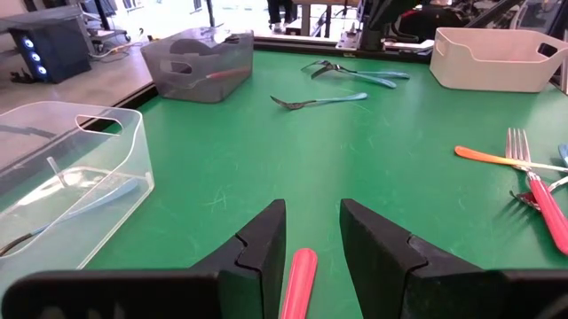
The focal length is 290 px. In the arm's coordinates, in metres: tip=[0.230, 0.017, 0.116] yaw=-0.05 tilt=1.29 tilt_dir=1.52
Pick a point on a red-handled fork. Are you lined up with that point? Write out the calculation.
Red-handled fork: at (299, 282)
Spot straight below the gripper: below the image
Gap right in the image ≈ 0.001 m
Gap up in the image ≈ 0.045 m
Image right, in the arm's axes = (cos(yaw), sin(yaw)) = (cos(-0.05), sin(-0.05)) = (0.999, -0.050)
Image up, in the arm's axes = (-sin(yaw), cos(yaw)) = (0.050, 0.999)
Move = gap right × image right + gap up × image up = 0.001 × (0.999, -0.050) + 0.045 × (0.050, 0.999) = (0.003, 0.045) m
Target = tip + move = (0.230, 0.017) + (0.003, 0.045) = (0.233, 0.062) m
Distance to move = √(0.003² + 0.045²) = 0.045 m
Lined up (within 0.02 m)? 0.045 ≥ 0.02, so no
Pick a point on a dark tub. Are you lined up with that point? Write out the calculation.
Dark tub: at (197, 64)
Spot straight below the gripper: below the image
Gap right in the image ≈ -0.151 m
Gap up in the image ≈ 0.374 m
Image right, in the arm's axes = (cos(yaw), sin(yaw)) = (cos(-0.05), sin(-0.05)) = (0.999, -0.050)
Image up, in the arm's axes = (-sin(yaw), cos(yaw)) = (0.050, 0.999)
Move = gap right × image right + gap up × image up = -0.151 × (0.999, -0.050) + 0.374 × (0.050, 0.999) = (-0.132, 0.381) m
Target = tip + move = (0.230, 0.017) + (-0.132, 0.381) = (0.098, 0.398) m
Distance to move = √((-0.132)² + 0.381²) = 0.403 m
Lined up (within 0.02 m)? 0.403 ≥ 0.02, so no
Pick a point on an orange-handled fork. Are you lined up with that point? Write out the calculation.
Orange-handled fork: at (497, 159)
Spot straight below the gripper: below the image
Gap right in the image ≈ 0.249 m
Gap up in the image ≈ 0.211 m
Image right, in the arm's axes = (cos(yaw), sin(yaw)) = (cos(-0.05), sin(-0.05)) = (0.999, -0.050)
Image up, in the arm's axes = (-sin(yaw), cos(yaw)) = (0.050, 0.999)
Move = gap right × image right + gap up × image up = 0.249 × (0.999, -0.050) + 0.211 × (0.050, 0.999) = (0.259, 0.198) m
Target = tip + move = (0.230, 0.017) + (0.259, 0.198) = (0.489, 0.215) m
Distance to move = √(0.259² + 0.198²) = 0.326 m
Lined up (within 0.02 m)? 0.326 ≥ 0.02, so no
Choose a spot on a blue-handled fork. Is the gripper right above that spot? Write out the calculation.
Blue-handled fork: at (321, 100)
Spot straight below the gripper: below the image
Gap right in the image ≈ 0.049 m
Gap up in the image ≈ 0.385 m
Image right, in the arm's axes = (cos(yaw), sin(yaw)) = (cos(-0.05), sin(-0.05)) = (0.999, -0.050)
Image up, in the arm's axes = (-sin(yaw), cos(yaw)) = (0.050, 0.999)
Move = gap right × image right + gap up × image up = 0.049 × (0.999, -0.050) + 0.385 × (0.050, 0.999) = (0.068, 0.382) m
Target = tip + move = (0.230, 0.017) + (0.068, 0.382) = (0.298, 0.399) m
Distance to move = √(0.068² + 0.382²) = 0.388 m
Lined up (within 0.02 m)? 0.388 ≥ 0.02, so no
